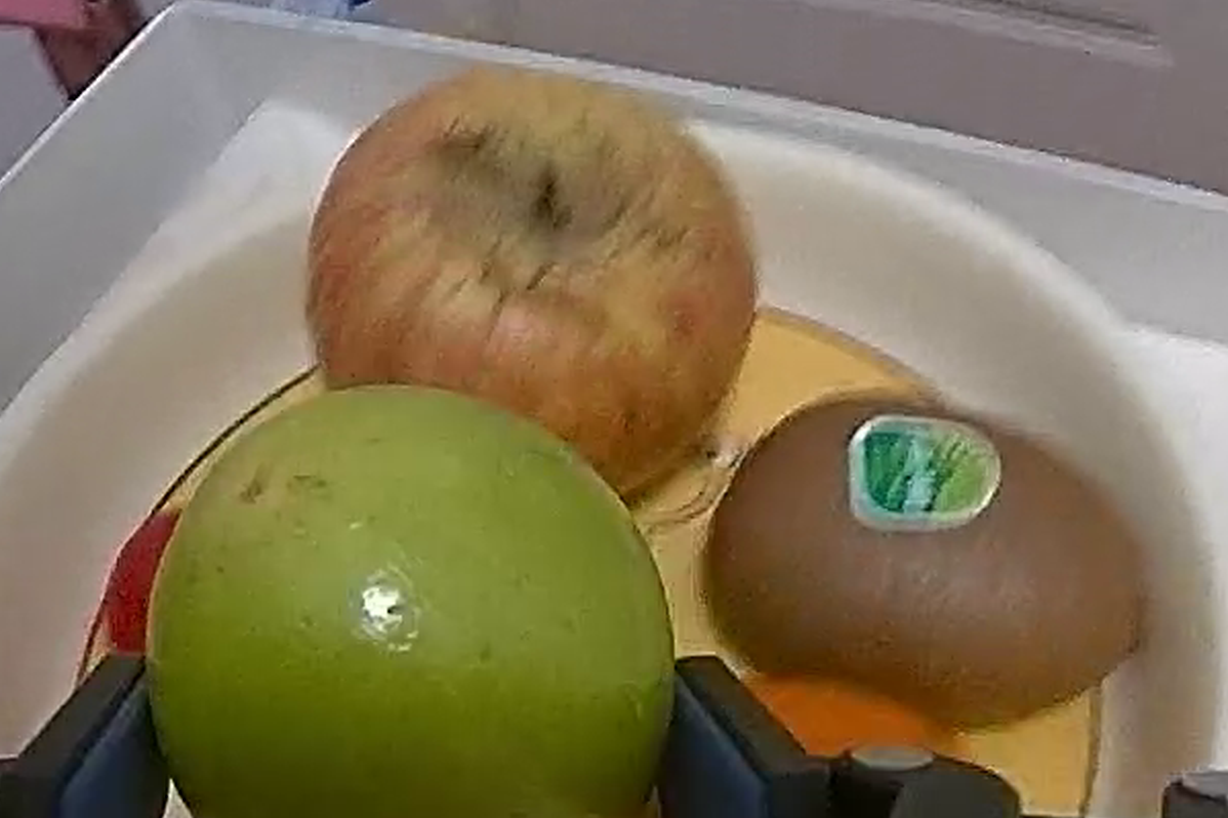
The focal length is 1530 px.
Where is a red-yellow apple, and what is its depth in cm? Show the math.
Location: (538, 277)
Edges: (329, 178), (748, 345)
Size in pixels = √((748 − 329)² + (345 − 178)²) = 451 px
True size ≈ 6.8 cm
Depth = focal length × true size ÷ size in pixels = 1530 × 6.8 ÷ 451 = 23.1 cm
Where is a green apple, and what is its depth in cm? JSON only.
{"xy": [411, 659], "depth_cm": 11.4}
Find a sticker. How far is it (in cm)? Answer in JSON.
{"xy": [923, 474], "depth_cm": 20.4}
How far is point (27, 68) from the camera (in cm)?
98.5
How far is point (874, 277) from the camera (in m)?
0.26
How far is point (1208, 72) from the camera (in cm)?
113.4
